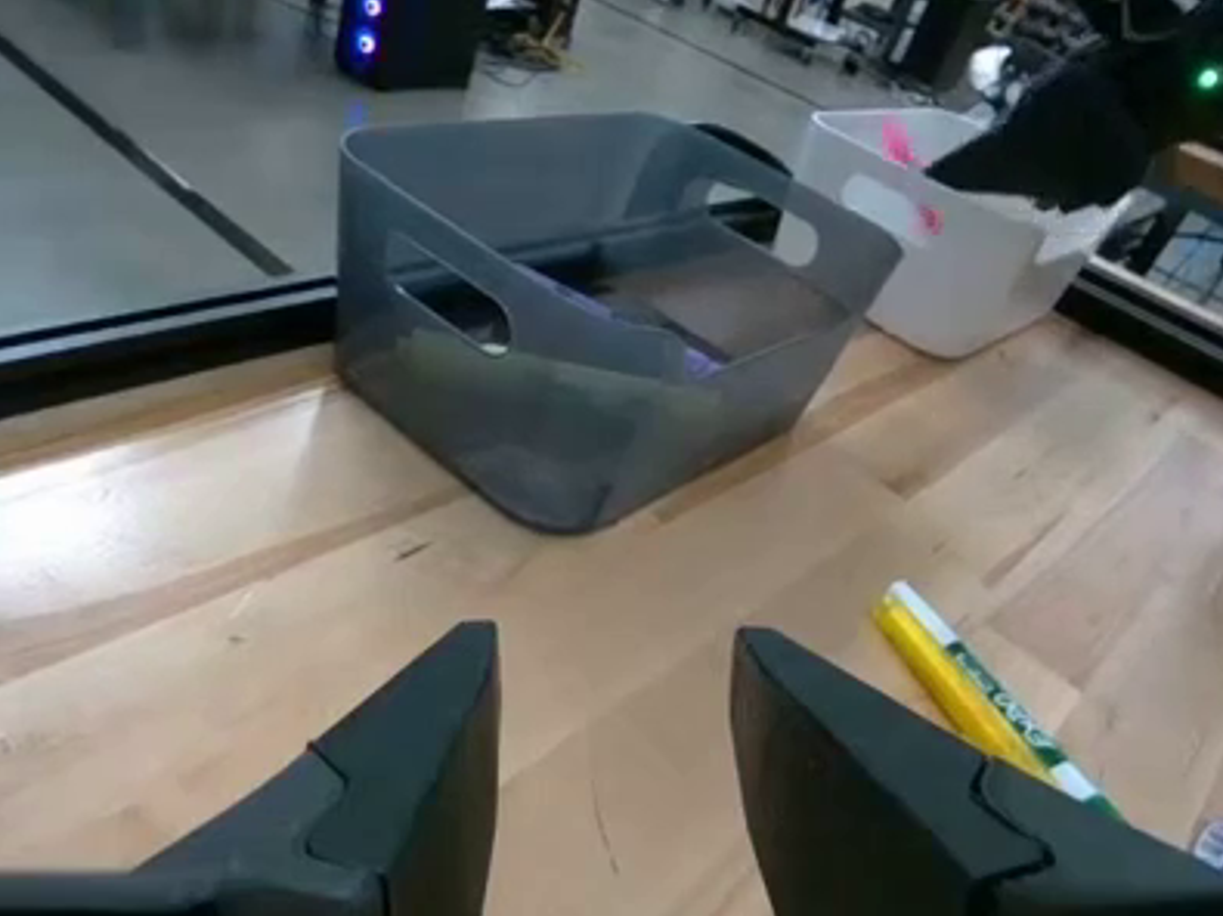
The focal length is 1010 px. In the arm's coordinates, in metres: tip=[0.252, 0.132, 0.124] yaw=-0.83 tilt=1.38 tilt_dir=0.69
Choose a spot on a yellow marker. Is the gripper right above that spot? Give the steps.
Yellow marker: at (948, 685)
Going straight down, the gripper lands: below the picture
Error right in the picture: about 0.148 m
Error up in the picture: about 0.150 m
Picture right, in the arm's axes = (cos(yaw), sin(yaw)) = (cos(-0.83), sin(-0.83)) = (0.675, -0.738)
Picture up, in the arm's axes = (-sin(yaw), cos(yaw)) = (0.738, 0.675)
Move = error right * picture right + error up * picture up = 0.148 * (0.675, -0.738) + 0.150 * (0.738, 0.675) = (0.211, -0.008) m
New position = tip + move = (0.252, 0.132) + (0.211, -0.008) = (0.463, 0.124) m
Distance to move = sqrt(0.211^2 + (-0.008)^2) = 0.211 m
Lined up (within 0.02 m)? 0.211 >= 0.02, so no
